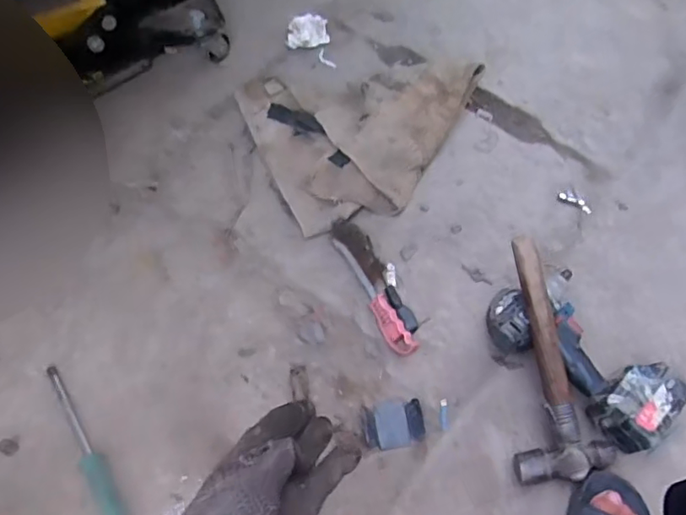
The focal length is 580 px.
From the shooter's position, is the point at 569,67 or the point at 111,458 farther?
the point at 569,67

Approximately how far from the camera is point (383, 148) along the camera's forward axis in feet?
3.003

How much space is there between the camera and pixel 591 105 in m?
1.033

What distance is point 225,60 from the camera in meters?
1.075

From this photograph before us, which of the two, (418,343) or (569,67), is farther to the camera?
(569,67)

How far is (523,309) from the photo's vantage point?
76.9 centimetres

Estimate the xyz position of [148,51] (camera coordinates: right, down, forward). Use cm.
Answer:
(-34.1, -36.2, 103.5)

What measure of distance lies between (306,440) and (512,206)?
591mm

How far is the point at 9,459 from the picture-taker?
798 millimetres

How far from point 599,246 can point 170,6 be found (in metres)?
0.815

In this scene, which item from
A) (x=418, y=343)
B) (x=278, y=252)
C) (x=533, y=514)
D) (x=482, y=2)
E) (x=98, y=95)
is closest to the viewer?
(x=533, y=514)

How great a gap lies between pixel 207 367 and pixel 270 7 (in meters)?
0.707

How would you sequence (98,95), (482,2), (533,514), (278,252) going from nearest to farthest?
1. (533,514)
2. (278,252)
3. (98,95)
4. (482,2)

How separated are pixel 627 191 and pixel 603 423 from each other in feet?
1.315

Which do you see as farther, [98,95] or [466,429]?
[98,95]

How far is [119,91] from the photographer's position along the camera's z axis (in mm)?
1049

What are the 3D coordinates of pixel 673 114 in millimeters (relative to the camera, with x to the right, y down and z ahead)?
(580, -251, 1001)

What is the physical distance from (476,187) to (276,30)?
1.603 ft

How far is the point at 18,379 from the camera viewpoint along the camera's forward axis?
32.74 inches

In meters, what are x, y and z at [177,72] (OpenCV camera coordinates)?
(-0.299, -0.335, 1.062)

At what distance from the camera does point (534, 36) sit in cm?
109.0

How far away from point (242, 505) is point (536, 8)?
1.082 meters

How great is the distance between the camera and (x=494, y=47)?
108.8 centimetres
